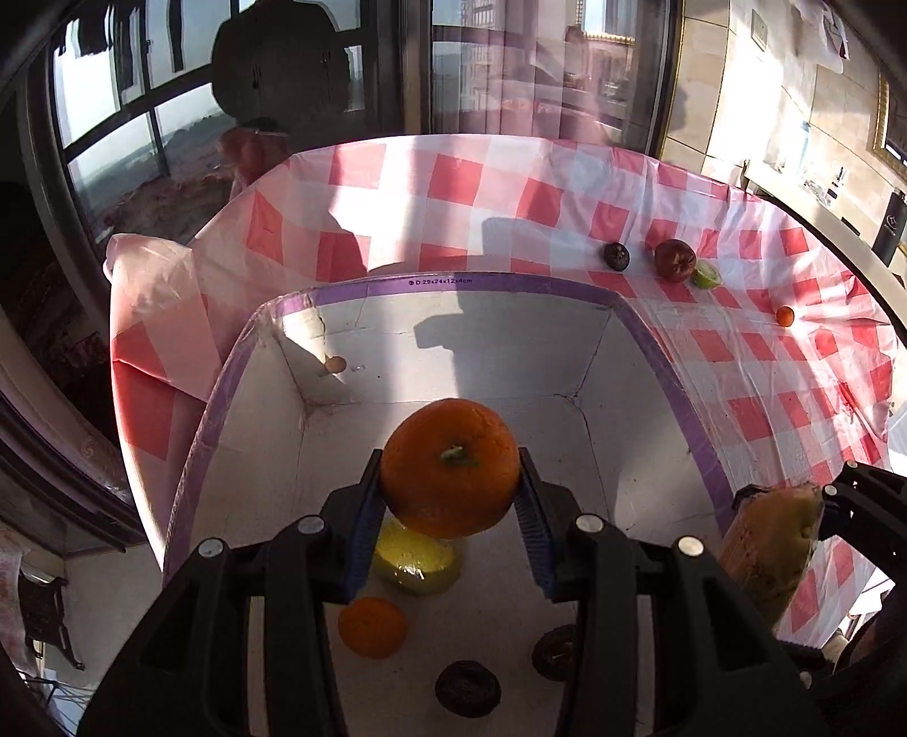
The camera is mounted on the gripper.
Looking at this image, is the orange fruit seen at column 452, row 459 narrow enough for a gripper whose fingers open to 2.7 cm? -> No.
Pretend the robot grabs the small dark fruit seen at column 615, row 254 and brings it to the orange fruit seen at column 452, row 459. Does the gripper carry it left or right in the frame? -> left
Toward the orange fruit seen at column 452, row 459: must the cut green fruit seen at column 707, row 277 shift left or right in the frame? -> left
Measured from the camera, is the cut green fruit seen at column 707, row 277 closer or farther than the small orange seen at column 369, row 625? -> farther
hey, in this photo is the small orange seen at column 369, row 625 on the left or right side of the small dark fruit seen at column 615, row 254? -> left
Direction in the image for moving the small dark fruit seen at column 615, row 254 to the small orange seen at column 369, row 625? Answer up or down. -> down
Is the orange fruit seen at column 452, row 459 positioned nearer to the camera than the small dark fruit seen at column 615, row 254, or farther away from it? Answer with closer or farther. -> closer
With the orange fruit seen at column 452, row 459 as the fixed target, is the cut green fruit seen at column 707, row 277 moved down or up in the image? -> down
